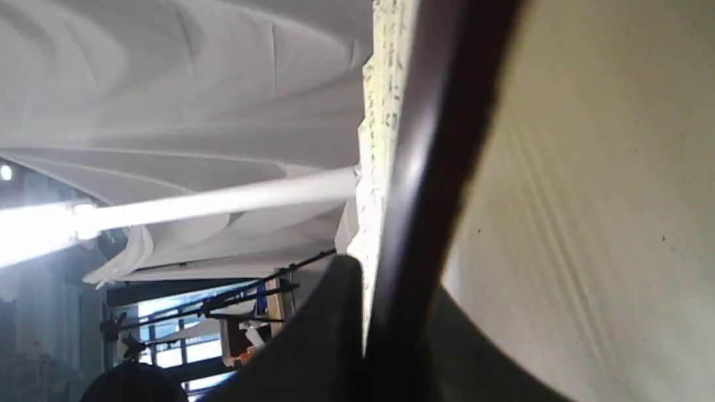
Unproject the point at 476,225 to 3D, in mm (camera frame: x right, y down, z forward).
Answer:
(92, 19, 464)

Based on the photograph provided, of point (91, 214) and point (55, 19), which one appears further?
point (55, 19)

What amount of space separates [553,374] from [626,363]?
0.271ft

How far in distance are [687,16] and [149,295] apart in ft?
18.58

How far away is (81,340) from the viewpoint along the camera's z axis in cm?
562.5

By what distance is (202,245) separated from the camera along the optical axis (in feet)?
9.53

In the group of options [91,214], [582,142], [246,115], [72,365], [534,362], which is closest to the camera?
[582,142]

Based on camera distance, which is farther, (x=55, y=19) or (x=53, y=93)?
(x=53, y=93)

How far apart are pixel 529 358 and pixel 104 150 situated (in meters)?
2.04

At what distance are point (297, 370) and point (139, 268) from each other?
10.765ft

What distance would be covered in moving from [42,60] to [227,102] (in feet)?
1.81

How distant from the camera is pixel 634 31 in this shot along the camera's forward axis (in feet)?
0.82

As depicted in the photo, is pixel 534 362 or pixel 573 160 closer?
pixel 573 160

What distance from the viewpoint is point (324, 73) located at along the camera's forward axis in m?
1.87

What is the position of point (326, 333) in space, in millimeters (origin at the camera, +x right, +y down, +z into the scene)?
(-4, 19, 87)

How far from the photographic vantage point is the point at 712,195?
0.754 feet

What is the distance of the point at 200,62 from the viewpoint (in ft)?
5.79

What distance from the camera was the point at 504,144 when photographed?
0.39 metres

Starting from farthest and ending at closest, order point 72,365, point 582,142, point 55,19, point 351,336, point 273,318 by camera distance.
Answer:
point 72,365
point 273,318
point 55,19
point 582,142
point 351,336

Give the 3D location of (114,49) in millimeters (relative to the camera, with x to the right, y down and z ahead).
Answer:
(-664, -416, 1642)

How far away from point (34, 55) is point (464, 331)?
1.82 meters

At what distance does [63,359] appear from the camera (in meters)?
5.38

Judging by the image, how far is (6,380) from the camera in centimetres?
474.0
